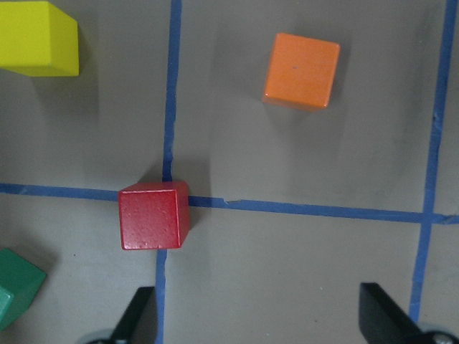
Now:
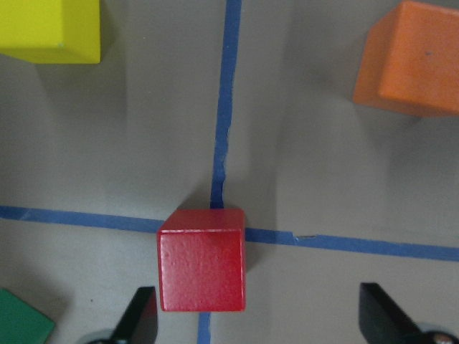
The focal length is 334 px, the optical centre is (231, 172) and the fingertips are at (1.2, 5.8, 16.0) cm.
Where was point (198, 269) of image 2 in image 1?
[147, 219]
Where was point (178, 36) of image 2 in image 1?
[135, 56]
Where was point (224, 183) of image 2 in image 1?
[172, 162]
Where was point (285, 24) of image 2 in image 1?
[212, 47]
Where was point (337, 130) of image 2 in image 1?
[252, 122]
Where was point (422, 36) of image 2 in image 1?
[290, 56]
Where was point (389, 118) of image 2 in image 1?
[289, 113]
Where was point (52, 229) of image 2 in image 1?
[44, 201]
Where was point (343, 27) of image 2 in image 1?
[253, 48]
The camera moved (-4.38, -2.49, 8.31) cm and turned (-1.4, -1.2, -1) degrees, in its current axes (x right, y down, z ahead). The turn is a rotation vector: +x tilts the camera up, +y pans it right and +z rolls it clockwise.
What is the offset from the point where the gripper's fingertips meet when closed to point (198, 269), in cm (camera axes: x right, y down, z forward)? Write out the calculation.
Same point in image 1: (147, 219)
Lens distortion: small
Corrected for the turn = (147, 219) rotated by (1.4, 1.2, 1) degrees = (154, 209)
Parallax in y = 209 − 269 = -60 px
Pixels from centre = 209 − 172 = 37 px
Depth = (focal length × move down − pixels from centre × move ahead) / parallax = (334 × (-2.49) − 37 × 8.31) / (-60) = (-831.66 − 307.47) / (-60) = -1139.13 / (-60) = 19.0 cm
Right of the camera = (x − centre x) × depth / focal length = (198 − 231) × 19.0 / 334 = -1.9 cm
Down from the camera = (y − centre y) × depth / focal length = (269 − 172) × 19.0 / 334 = 5.5 cm
From the fingertips = (right, down, depth) − fingertips = (-1.9, 5.5, 19.0) − (1.2, 5.8, 16.0) = (-3.1, -0.3, 3.0) cm
Would the fingertips close on that exact spot? no
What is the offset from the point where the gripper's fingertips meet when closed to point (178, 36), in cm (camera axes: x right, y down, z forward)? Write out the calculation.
Same point in image 1: (135, 56)
Lens distortion: small
Corrected for the turn = (135, 56) rotated by (1.4, 1.2, 1) degrees = (144, 46)
Parallax in x = 144 − 178 = -34 px
Pixels from centre = 144 − 231 = -87 px
Depth = (focal length × move right − pixels from centre × move ahead) / parallax = (334 × (-4.38) − (-87) × 8.31) / (-34) = (-1462.92 − (-722.97)) / (-34) = -739.95 / (-34) = 21.8 cm
Right of the camera = (x − centre x) × depth / focal length = (178 − 231) × 21.8 / 334 = -3.5 cm
Down from the camera = (y − centre y) × depth / focal length = (36 − 172) × 21.8 / 334 = -8.9 cm
From the fingertips = (right, down, depth) − fingertips = (-3.5, -8.9, 21.8) − (1.2, 5.8, 16.0) = (-4.7, -14.7, 5.8) cm
Would the fingertips close on that exact spot? no
